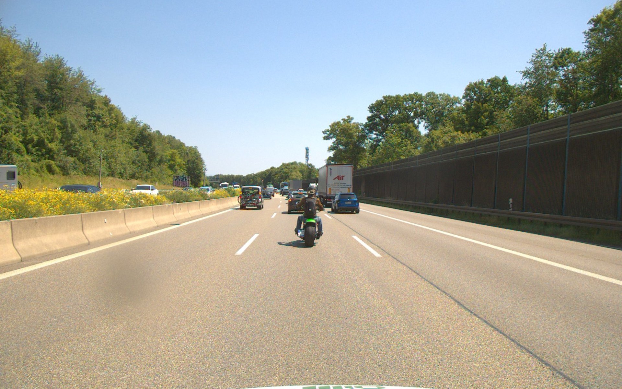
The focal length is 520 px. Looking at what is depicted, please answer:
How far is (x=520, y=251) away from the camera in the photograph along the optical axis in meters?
14.1

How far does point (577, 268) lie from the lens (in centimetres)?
1082

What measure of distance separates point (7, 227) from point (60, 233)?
2417mm

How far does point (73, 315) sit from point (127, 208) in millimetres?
12841

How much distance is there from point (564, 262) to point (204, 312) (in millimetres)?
8791

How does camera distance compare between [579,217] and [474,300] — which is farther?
[579,217]

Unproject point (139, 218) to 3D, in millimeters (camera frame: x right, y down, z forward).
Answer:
(-6529, 954, 19321)

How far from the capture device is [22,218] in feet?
39.0

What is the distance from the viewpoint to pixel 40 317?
6.24 m

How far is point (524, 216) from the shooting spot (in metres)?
23.9

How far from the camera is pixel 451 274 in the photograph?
32.8 feet

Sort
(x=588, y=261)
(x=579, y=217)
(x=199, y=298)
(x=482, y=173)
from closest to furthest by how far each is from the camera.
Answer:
(x=199, y=298)
(x=588, y=261)
(x=579, y=217)
(x=482, y=173)

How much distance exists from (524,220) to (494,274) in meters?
16.1

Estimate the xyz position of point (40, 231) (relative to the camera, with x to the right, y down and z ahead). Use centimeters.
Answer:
(-627, 87, 1192)

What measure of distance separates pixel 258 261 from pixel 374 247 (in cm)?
416

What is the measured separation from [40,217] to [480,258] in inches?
403

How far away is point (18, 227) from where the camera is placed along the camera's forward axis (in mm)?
11021

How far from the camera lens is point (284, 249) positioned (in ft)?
45.0

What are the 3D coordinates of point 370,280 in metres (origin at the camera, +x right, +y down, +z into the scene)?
(0.96, 1.49, 9.21)

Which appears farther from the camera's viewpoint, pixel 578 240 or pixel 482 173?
pixel 482 173

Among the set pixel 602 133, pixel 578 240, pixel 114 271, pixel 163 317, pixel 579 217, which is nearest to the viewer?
pixel 163 317

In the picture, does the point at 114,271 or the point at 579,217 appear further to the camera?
the point at 579,217

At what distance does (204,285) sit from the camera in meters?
8.48
